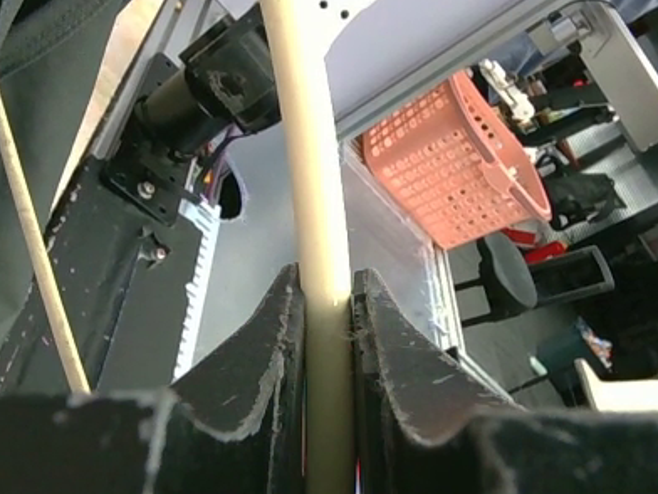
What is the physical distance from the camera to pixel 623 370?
13.863ft

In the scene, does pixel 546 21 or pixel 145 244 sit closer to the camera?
pixel 145 244

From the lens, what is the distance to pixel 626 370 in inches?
165.57

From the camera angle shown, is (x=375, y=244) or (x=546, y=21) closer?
(x=375, y=244)

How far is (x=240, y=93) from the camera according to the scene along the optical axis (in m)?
0.49

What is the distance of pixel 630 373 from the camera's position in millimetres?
4191

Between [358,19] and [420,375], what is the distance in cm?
77.4

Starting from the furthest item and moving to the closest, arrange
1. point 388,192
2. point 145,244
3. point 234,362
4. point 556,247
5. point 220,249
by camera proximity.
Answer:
point 556,247, point 388,192, point 220,249, point 145,244, point 234,362

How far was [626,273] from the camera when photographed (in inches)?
177.70

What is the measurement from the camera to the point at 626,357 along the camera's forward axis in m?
4.27

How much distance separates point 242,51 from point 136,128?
123 mm

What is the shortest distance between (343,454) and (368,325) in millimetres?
26

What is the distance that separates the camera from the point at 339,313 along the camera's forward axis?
12.4 cm

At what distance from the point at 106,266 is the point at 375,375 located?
394 mm

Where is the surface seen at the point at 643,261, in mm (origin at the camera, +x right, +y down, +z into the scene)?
(2136, 95, 4449)

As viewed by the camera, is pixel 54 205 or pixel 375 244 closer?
pixel 54 205

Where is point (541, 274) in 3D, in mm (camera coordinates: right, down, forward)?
(791, 101, 2456)

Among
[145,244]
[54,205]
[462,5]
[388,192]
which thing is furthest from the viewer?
[388,192]

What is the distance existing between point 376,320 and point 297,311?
1.6 centimetres

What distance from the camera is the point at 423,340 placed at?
10.2 cm

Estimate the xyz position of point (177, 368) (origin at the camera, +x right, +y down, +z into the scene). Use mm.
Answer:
(-104, 83, 458)

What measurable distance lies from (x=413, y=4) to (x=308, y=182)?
0.73 metres

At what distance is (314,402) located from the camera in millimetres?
120
